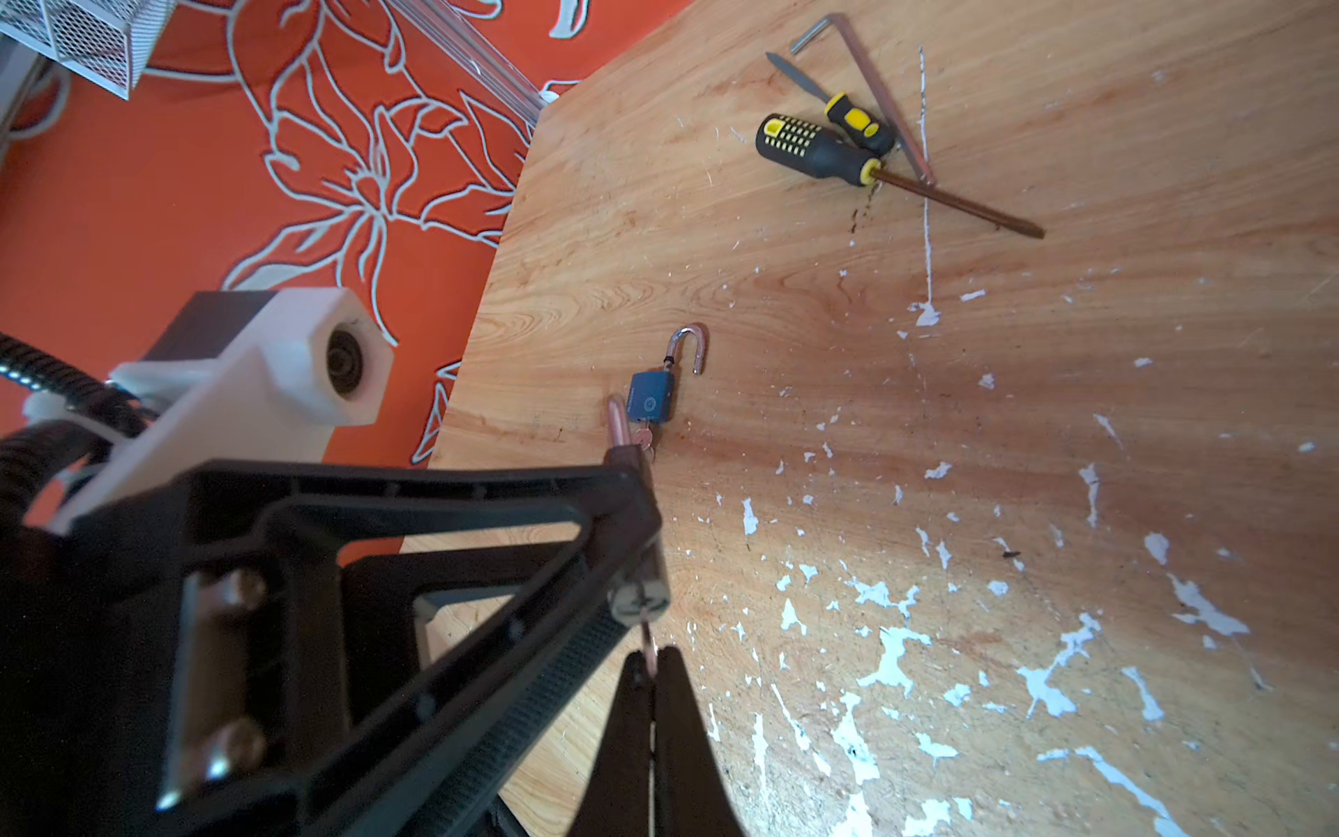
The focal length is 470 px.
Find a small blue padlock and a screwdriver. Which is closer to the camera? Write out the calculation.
Small blue padlock: at (653, 385), depth ~ 35.0 cm
Screwdriver: at (797, 144), depth ~ 30.6 cm
Compare the depths: 30.6 < 35.0
Answer: screwdriver
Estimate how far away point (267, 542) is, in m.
0.08
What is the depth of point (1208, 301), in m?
0.18
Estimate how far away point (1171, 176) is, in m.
0.20
